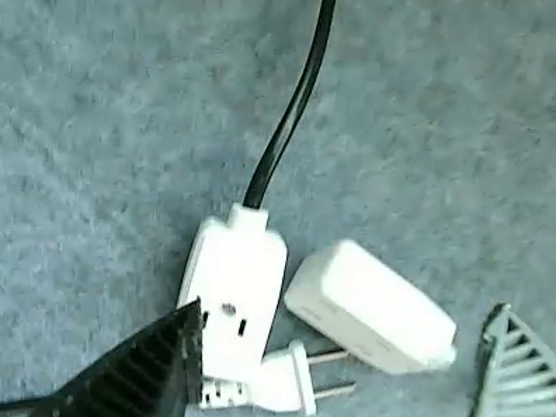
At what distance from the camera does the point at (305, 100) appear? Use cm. 20.3 cm.
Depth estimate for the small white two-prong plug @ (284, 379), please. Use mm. 210 mm.
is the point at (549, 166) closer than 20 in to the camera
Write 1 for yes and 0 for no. 1
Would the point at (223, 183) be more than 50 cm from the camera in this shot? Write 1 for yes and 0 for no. 0
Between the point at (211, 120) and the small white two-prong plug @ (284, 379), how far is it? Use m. 0.091 m.
